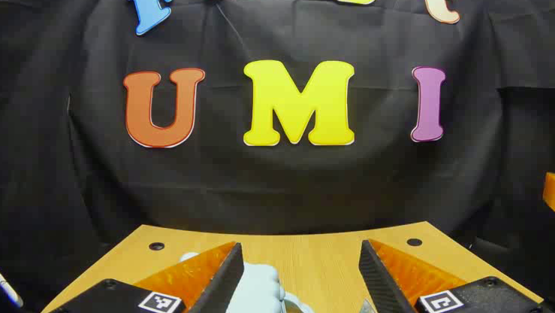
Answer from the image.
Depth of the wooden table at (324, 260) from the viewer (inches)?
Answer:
23.0 inches.
